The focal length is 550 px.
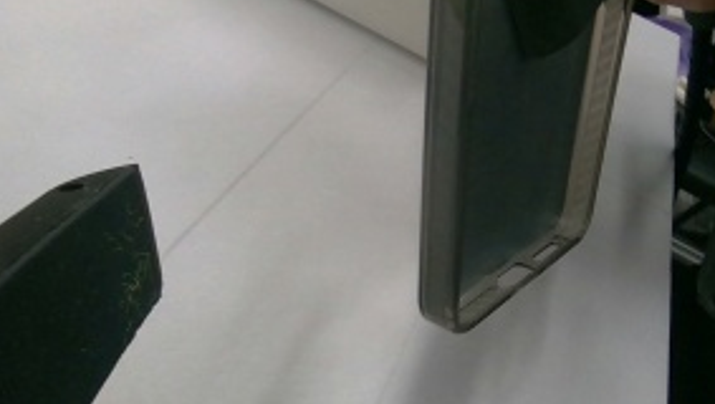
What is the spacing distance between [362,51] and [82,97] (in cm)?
15.0

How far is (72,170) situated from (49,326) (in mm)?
170

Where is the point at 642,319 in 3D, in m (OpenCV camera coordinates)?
(0.133, 0.054, 0.243)

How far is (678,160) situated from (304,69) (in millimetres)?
242

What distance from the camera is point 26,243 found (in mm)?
65

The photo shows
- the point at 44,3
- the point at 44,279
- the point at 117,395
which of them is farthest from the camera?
the point at 44,3

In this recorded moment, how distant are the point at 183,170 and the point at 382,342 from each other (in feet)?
0.353

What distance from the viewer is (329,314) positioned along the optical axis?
0.666 ft

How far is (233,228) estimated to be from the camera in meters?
0.218

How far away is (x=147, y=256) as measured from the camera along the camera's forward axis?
9.0cm

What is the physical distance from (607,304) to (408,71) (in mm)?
168

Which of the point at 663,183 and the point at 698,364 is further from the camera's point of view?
the point at 663,183

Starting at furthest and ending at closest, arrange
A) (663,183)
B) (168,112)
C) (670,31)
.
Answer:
(670,31) → (663,183) → (168,112)

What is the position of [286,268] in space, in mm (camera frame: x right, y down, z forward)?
(-27, 26, 212)

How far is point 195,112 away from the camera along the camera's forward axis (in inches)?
10.05

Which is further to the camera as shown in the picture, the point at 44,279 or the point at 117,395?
the point at 117,395

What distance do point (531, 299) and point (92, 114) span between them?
203 millimetres

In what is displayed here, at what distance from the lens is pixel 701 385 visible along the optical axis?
0.230 m

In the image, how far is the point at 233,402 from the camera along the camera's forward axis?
0.570 feet

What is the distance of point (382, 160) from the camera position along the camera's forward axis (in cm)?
26.6

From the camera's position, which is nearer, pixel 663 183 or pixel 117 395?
pixel 117 395

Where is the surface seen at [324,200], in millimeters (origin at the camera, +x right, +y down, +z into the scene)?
(-14, 0, 239)

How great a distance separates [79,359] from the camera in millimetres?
72
